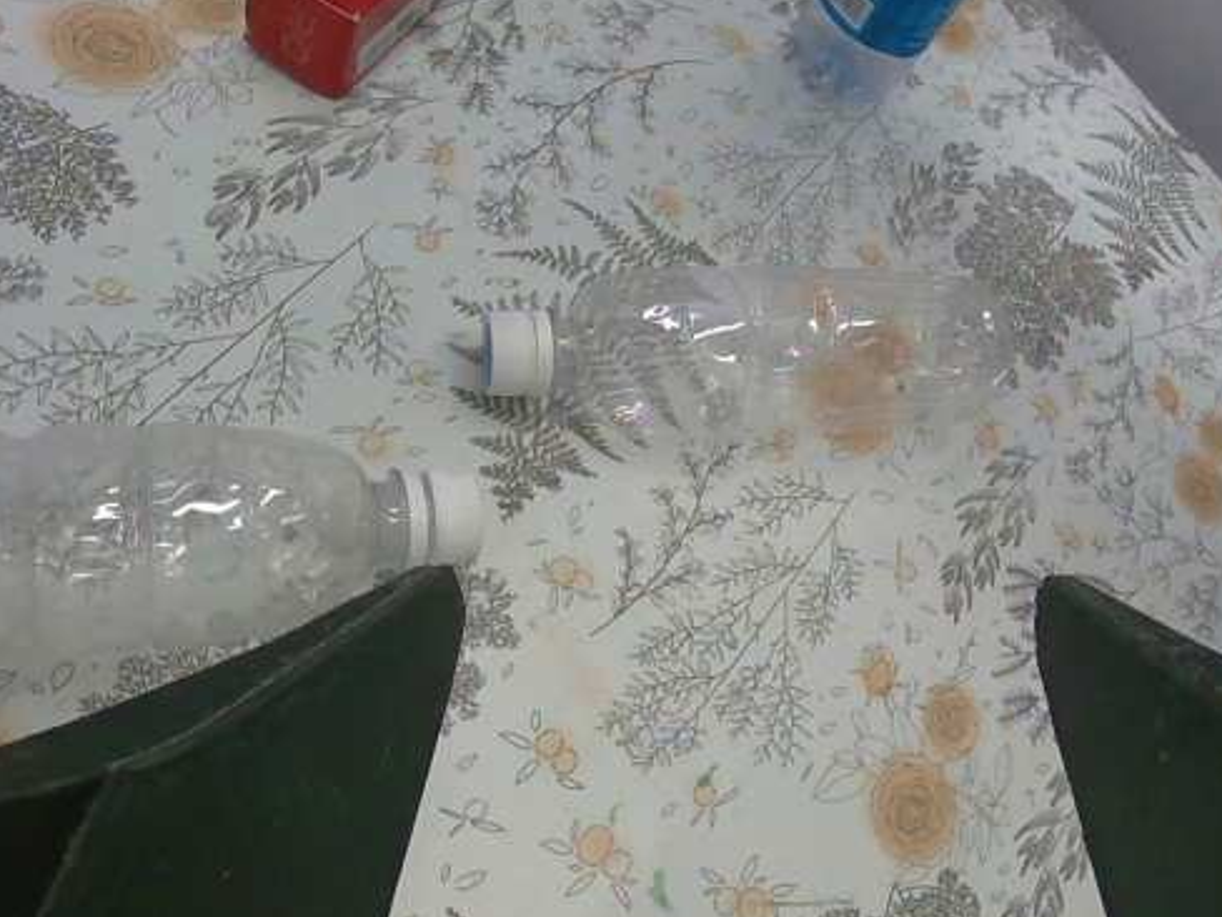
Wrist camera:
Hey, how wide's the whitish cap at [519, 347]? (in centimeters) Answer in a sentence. In reality, the whitish cap at [519, 347] is 2.3 cm wide.
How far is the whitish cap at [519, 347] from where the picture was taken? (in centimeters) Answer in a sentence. The camera sees the whitish cap at [519, 347] at a depth of 33.9 cm.
